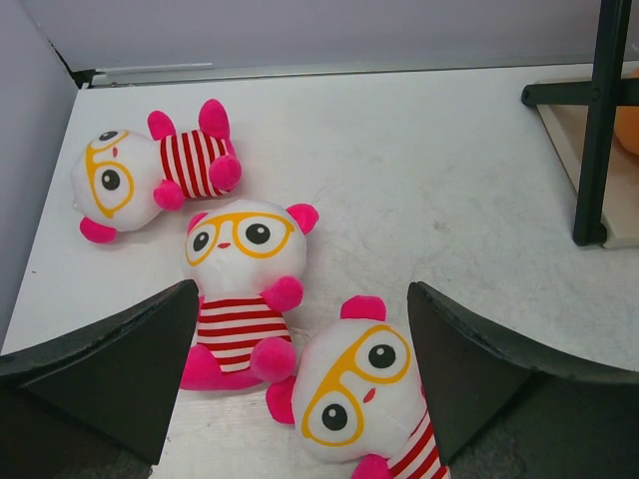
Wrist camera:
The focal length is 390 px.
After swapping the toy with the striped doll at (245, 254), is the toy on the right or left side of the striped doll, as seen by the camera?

right

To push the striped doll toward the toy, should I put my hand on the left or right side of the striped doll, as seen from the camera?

right

